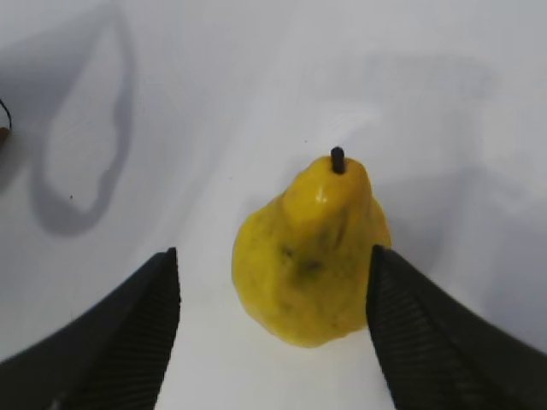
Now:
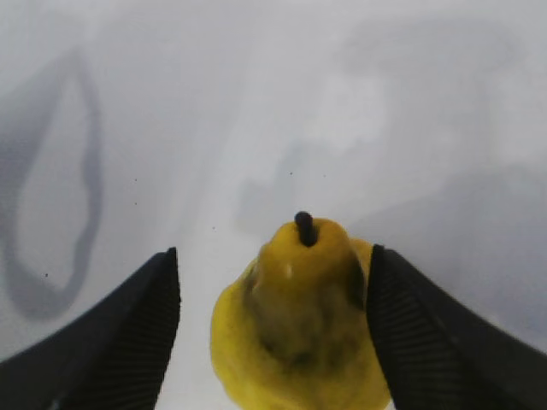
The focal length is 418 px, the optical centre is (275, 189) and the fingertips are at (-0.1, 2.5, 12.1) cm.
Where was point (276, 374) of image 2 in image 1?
[291, 276]
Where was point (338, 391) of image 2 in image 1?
[338, 298]
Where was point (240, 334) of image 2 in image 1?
[264, 244]
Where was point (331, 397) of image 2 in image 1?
[330, 301]
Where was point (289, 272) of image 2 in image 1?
[320, 191]
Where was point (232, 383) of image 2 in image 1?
[250, 286]
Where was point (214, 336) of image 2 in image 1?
[238, 251]
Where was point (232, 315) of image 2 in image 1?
[257, 231]
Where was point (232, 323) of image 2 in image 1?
[257, 237]
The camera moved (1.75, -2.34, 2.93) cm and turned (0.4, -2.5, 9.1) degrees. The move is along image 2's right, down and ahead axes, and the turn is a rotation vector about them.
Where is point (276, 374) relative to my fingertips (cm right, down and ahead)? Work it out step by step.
Same point in image 1: (291, 276)
Lens distortion: small
Corrected for the turn = (291, 276) rotated by (-0.4, 2.5, -9.1) degrees = (323, 274)
Parallax in y = 274 - 374 = -100 px
Pixels from centre = 274 - 189 = 85 px
Depth = (focal length · move down - pixels from centre · move ahead) / parallax = (418 · (-2.34) - 85 · 2.93) / (-100) = (-978.12 - 249.05) / (-100) = -1227.17 / (-100) = 12.3 cm
Right of the camera = (x - centre x) · depth / focal length = (276 - 275) · 12.3 / 418 = 0.0 cm
Down from the camera = (y - centre y) · depth / focal length = (374 - 189) · 12.3 / 418 = 5.4 cm
From the fingertips = (right, down, depth) - fingertips = (0.0, 5.4, 12.3) - (-0.1, 2.5, 12.1) = (0.1, 2.9, 0.2) cm
If I closed now, would that point be between the fingertips? no
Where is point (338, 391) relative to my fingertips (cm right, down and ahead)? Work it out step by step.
Same point in image 1: (338, 298)
Lens distortion: small
Corrected for the turn = (338, 298) rotated by (-0.4, 2.5, -9.1) degrees = (374, 289)
Parallax in y = 289 - 391 = -102 px
Pixels from centre = 289 - 189 = 100 px
Depth = (focal length · move down - pixels from centre · move ahead) / parallax = (418 · (-2.34) - 100 · 2.93) / (-102) = (-978.12 - 293) / (-102) = -1271.12 / (-102) = 12.5 cm
Right of the camera = (x - centre x) · depth / focal length = (338 - 275) · 12.5 / 418 = 1.9 cm
Down from the camera = (y - centre y) · depth / focal length = (391 - 189) · 12.5 / 418 = 6.0 cm
From the fingertips = (right, down, depth) - fingertips = (1.9, 6.0, 12.5) - (-0.1, 2.5, 12.1) = (2.0, 3.5, 0.4) cm
If I closed now, would that point be between the fingertips? no
